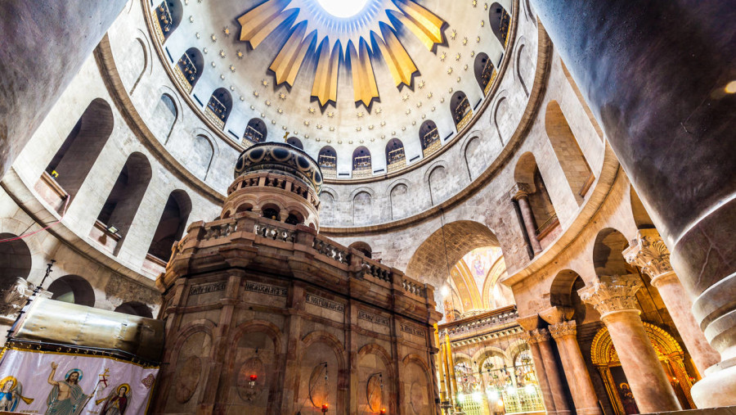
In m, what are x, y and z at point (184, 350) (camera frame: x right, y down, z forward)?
(-3.77, 2.94, 7.18)

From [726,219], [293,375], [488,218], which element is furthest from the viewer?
[488,218]

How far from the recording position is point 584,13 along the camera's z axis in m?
1.98

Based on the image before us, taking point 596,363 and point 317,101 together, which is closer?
point 596,363

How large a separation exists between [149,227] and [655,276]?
17.7 m

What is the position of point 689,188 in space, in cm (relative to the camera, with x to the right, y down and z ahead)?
(129, -8, 140)

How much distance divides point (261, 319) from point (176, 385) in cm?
193

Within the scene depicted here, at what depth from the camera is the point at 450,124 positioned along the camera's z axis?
2277 cm

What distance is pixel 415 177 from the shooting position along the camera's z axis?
2325cm

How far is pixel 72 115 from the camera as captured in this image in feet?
39.1

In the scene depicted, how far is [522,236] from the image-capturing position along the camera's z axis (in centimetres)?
1486

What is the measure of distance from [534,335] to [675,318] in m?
6.10

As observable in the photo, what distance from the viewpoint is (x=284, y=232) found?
28.3 ft

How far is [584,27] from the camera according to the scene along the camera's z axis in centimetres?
198

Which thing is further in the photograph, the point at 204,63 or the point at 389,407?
the point at 204,63

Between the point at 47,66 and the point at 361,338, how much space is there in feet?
26.9

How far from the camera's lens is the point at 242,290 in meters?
7.62

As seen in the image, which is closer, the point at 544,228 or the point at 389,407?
the point at 389,407

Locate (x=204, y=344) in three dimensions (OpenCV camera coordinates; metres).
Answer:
(-3.30, 2.76, 7.06)

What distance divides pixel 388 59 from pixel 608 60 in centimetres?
2677

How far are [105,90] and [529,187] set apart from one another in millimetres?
18101

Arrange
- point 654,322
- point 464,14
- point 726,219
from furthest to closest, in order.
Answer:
point 464,14 > point 654,322 > point 726,219

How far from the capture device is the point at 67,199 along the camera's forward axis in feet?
38.2
